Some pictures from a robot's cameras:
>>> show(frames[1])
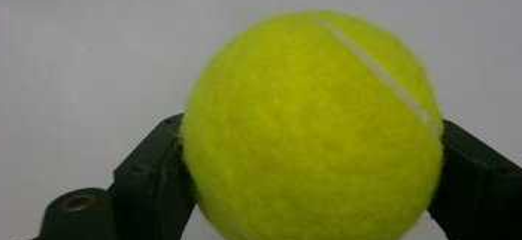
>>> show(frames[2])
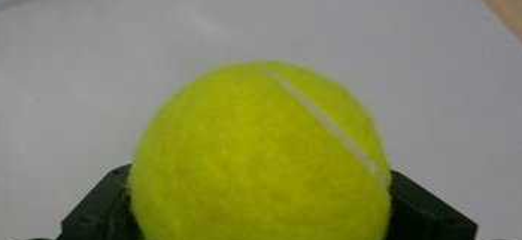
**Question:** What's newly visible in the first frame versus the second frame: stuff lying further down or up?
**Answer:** down

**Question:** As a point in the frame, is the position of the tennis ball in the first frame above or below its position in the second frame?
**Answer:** above

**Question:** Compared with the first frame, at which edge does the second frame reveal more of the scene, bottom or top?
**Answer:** top

